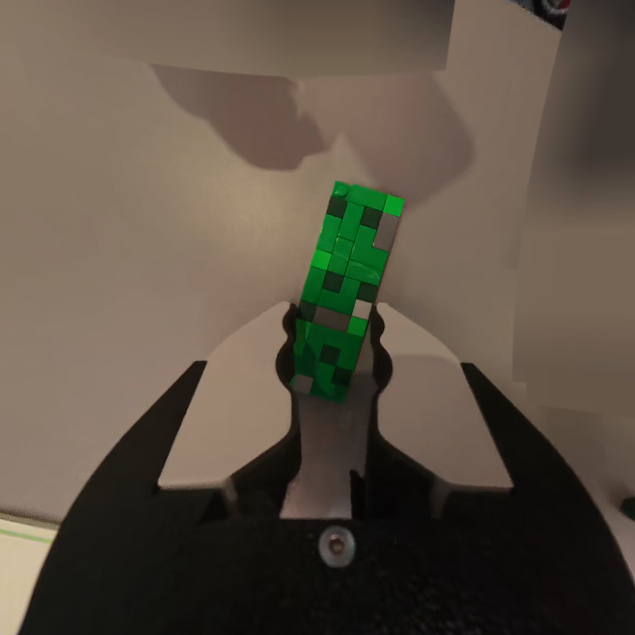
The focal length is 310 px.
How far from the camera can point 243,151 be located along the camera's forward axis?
0.145 metres

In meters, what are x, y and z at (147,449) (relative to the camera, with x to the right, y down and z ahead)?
(-0.037, 0.029, 0.069)

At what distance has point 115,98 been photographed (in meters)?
0.144

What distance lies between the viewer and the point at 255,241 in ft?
0.482

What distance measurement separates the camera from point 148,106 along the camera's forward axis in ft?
0.473

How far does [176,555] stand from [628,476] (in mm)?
218

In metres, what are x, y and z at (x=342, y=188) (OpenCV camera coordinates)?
(0.012, -0.057, 0.141)

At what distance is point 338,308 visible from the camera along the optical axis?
0.142m

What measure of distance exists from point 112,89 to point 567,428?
0.872 ft

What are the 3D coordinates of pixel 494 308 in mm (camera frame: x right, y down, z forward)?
(88, -4, 149)

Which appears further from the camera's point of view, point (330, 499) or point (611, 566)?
point (330, 499)

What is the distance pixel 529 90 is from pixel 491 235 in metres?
0.069

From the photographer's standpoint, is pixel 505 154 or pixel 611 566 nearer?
pixel 611 566

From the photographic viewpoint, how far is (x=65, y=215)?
146 millimetres

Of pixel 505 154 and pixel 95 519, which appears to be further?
pixel 505 154

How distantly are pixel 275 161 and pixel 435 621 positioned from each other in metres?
0.157

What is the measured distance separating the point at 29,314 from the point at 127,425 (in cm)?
6.5

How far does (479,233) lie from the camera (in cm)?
14.7

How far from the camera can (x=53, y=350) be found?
148mm

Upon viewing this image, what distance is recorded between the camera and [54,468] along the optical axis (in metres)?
0.150

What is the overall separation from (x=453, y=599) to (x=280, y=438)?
0.136 feet
